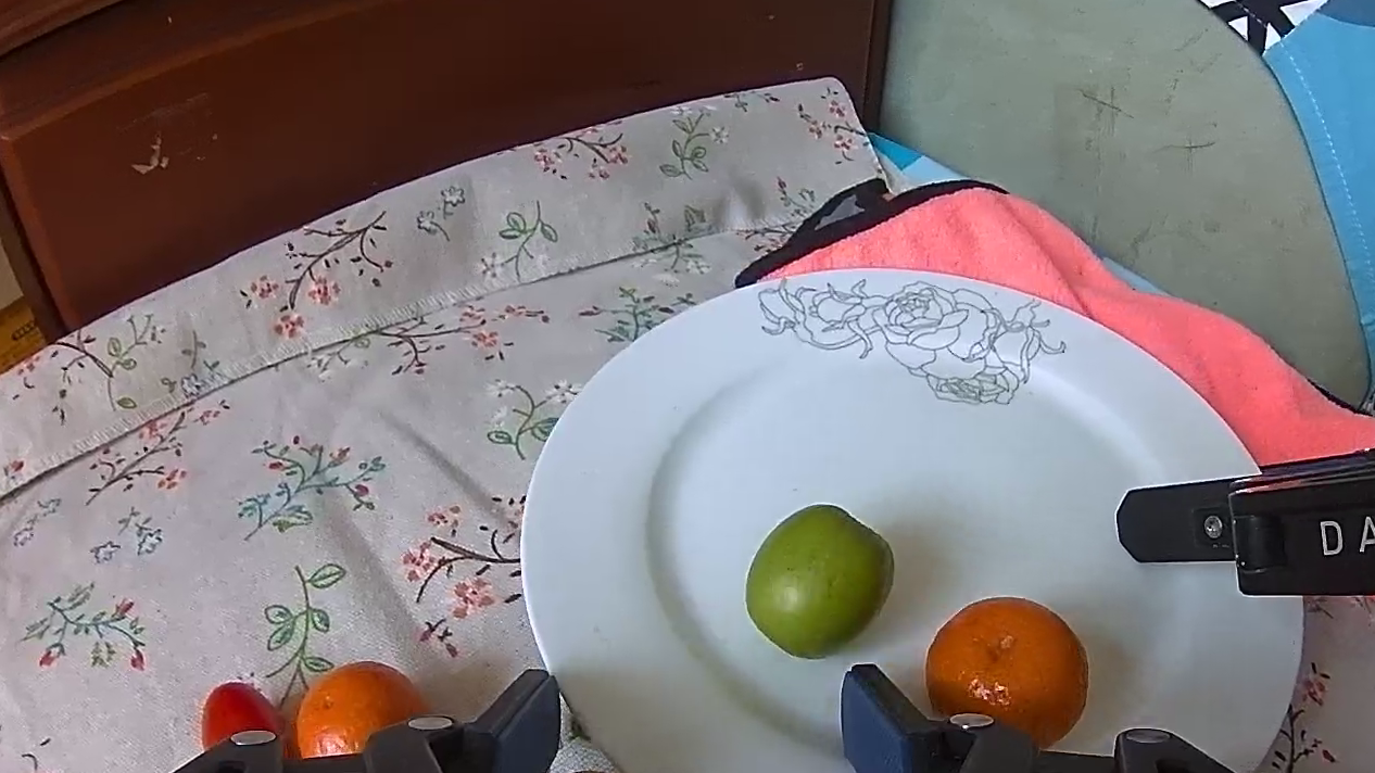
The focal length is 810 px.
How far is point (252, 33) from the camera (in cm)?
23.0
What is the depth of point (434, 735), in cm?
10.6
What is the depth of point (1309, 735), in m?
0.16
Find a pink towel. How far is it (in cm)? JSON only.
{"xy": [984, 233], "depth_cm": 27.1}
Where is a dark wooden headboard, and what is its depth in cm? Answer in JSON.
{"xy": [236, 62], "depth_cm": 23.4}
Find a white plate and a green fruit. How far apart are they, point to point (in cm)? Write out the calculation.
White plate: pixel (984, 425), depth ~ 22.9 cm
Green fruit: pixel (821, 572), depth ~ 16.3 cm
Offset across the image ~ 6.9 cm
Depth offset = 22.9 - 16.3 = 6.6 cm
Straight-line distance = sqrt(offset across the image**2 + depth offset**2) = sqrt(6.9**2 + 6.6**2) = 9.5 cm
